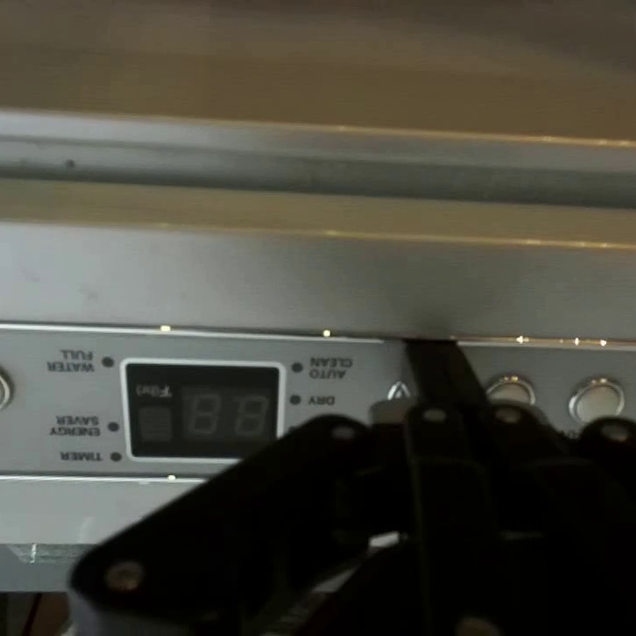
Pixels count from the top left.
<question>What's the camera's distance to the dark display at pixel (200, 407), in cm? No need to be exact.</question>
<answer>That's 17 centimetres.</answer>
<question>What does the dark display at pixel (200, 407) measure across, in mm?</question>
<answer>I'd say 39 millimetres.</answer>
